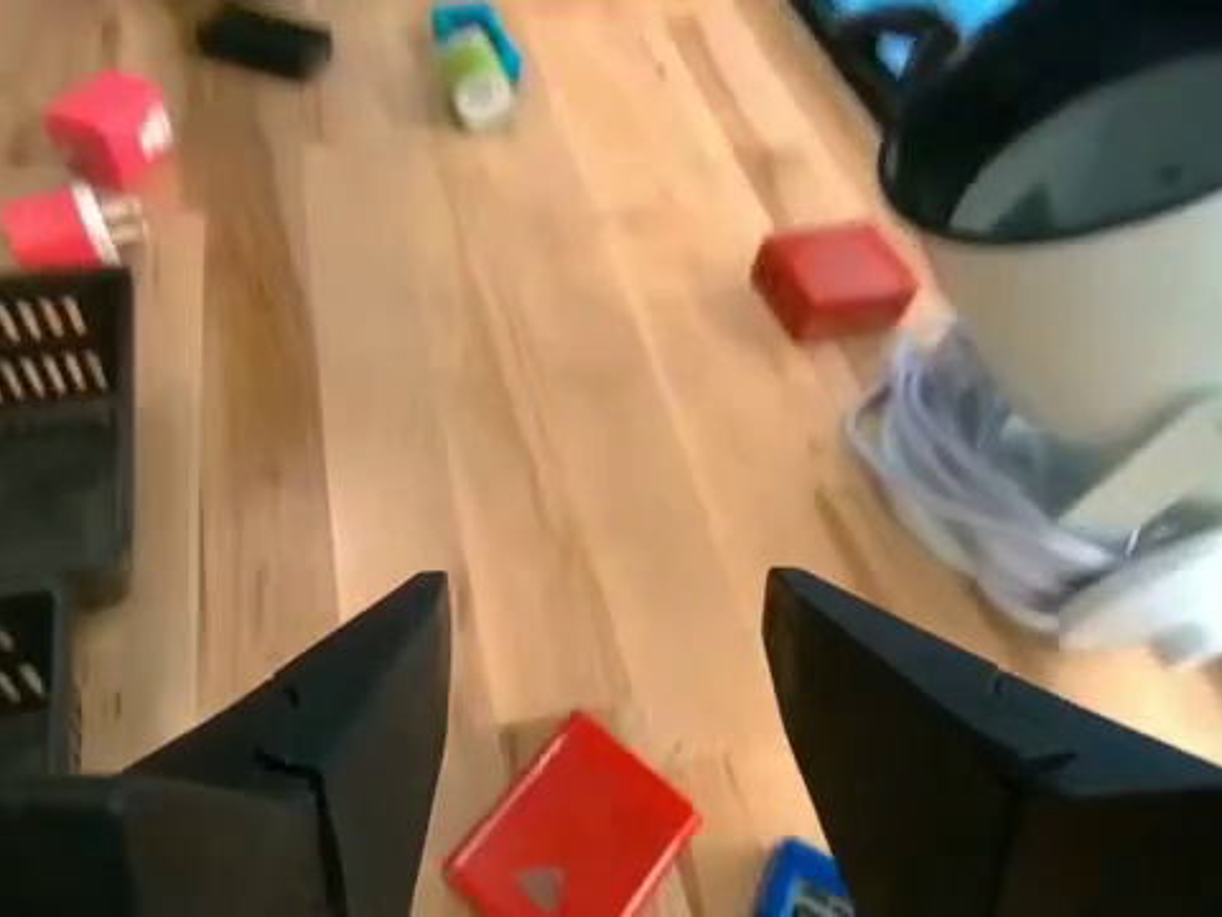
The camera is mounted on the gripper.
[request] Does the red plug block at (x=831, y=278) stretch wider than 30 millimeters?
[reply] yes
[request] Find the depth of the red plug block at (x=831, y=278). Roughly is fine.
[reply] 347 millimeters
